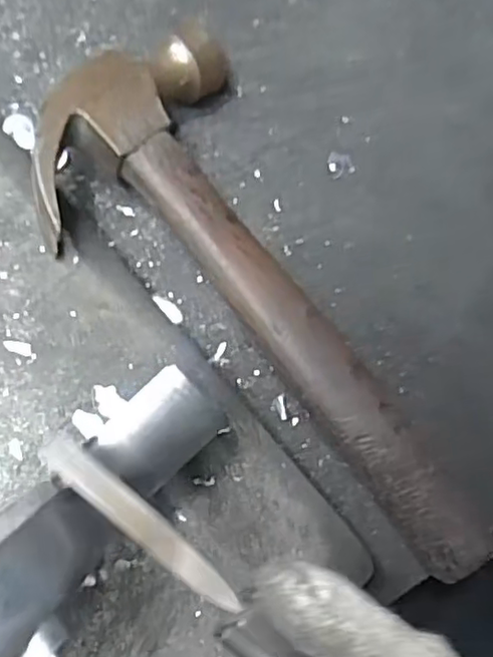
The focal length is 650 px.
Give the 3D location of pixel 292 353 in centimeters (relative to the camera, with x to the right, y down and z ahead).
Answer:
(2.0, 1.5, 30.1)

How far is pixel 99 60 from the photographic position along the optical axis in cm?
31.6

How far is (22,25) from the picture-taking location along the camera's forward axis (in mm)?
364

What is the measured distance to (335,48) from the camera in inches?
14.88

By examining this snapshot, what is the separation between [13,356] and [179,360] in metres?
0.08

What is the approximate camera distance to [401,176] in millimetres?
366

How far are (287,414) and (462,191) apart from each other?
148 millimetres

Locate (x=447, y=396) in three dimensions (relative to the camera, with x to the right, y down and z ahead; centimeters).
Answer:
(10.2, 3.9, 34.0)

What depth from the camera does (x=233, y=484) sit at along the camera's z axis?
29.1 cm

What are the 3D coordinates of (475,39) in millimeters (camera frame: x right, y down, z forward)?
(118, -145, 386)

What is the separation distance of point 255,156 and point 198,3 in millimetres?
87

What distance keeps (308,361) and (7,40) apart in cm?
23.1

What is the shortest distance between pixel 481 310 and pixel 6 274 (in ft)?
0.78

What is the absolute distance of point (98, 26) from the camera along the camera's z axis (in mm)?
367

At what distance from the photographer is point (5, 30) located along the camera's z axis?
362mm

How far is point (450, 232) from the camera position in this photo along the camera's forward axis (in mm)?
359

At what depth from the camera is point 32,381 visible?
291 millimetres
